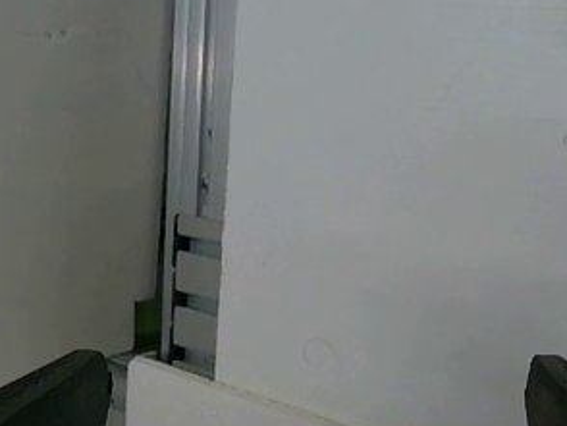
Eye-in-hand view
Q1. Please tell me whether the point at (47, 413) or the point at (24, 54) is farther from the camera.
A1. Out of the point at (47, 413) and the point at (24, 54), the one further from the camera is the point at (24, 54).

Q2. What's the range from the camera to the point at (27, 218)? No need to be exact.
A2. Looking through the camera, the point at (27, 218) is about 39 cm away.

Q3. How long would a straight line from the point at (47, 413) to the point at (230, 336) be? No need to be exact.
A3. The distance from the point at (47, 413) to the point at (230, 336) is 24 cm.

